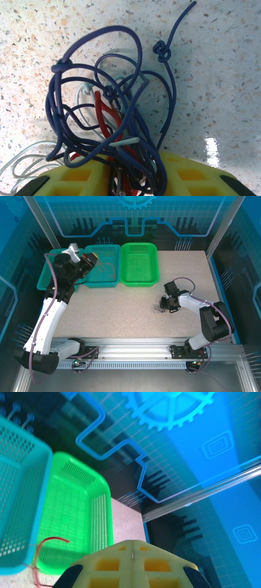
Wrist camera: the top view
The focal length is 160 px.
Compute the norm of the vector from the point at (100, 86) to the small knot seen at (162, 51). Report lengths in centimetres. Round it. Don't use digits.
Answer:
Four centimetres.
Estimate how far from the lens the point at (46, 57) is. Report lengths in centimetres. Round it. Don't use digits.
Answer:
Ten centimetres.
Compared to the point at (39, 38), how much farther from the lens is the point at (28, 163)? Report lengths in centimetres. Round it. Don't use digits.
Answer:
Two centimetres.
